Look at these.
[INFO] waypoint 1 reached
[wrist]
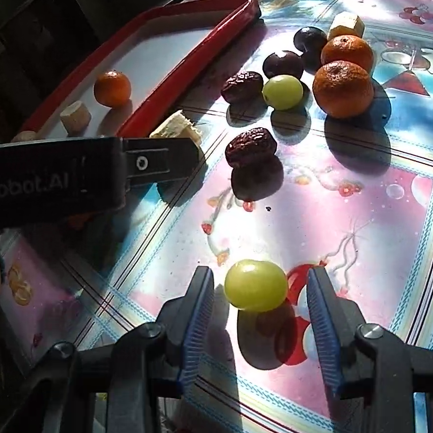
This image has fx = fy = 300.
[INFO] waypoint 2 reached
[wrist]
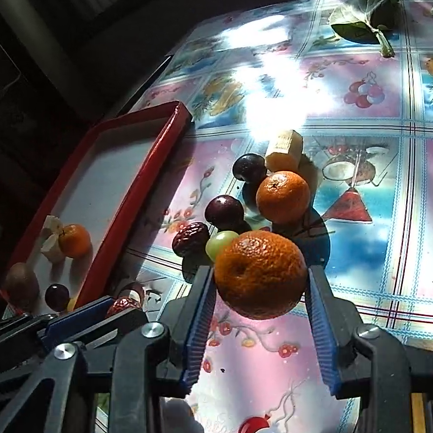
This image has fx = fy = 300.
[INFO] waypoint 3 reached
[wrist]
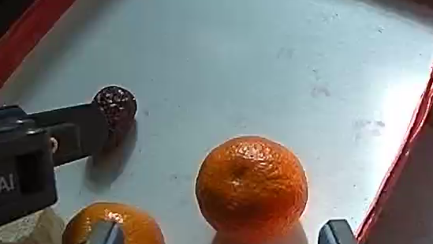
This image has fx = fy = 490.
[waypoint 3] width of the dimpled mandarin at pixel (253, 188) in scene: 0.036 m.
